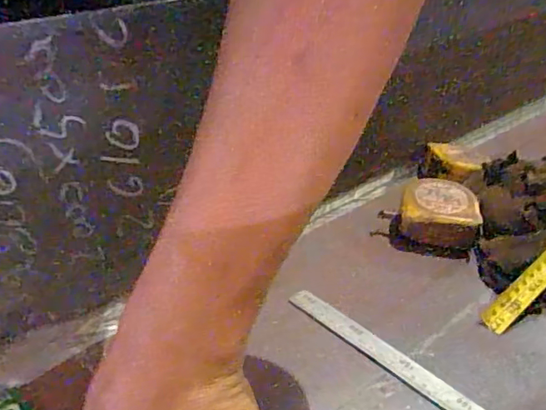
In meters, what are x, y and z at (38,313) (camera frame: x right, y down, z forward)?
(-0.162, 0.076, 0.372)

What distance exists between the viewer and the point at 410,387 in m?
0.36

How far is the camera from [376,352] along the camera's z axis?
1.296 ft

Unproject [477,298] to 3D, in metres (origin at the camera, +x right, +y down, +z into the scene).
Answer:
(0.177, 0.080, 0.440)

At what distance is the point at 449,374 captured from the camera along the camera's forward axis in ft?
1.24

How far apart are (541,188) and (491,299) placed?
0.450ft

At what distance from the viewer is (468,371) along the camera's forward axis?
1.256ft

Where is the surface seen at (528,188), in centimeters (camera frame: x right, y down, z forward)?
(25.0, -1.6, 51.0)

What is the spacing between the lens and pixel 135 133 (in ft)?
1.18

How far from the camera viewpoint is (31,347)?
1.238 ft

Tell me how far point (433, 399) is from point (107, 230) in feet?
0.85

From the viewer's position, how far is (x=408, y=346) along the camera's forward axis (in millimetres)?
400

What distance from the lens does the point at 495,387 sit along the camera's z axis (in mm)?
372

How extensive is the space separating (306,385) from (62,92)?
9.48 inches

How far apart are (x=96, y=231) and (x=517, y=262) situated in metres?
0.35

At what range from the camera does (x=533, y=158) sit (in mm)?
570
